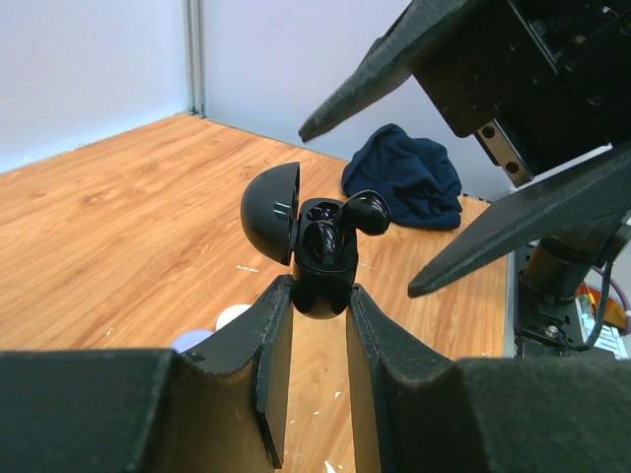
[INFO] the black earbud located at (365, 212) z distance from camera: 5 inches
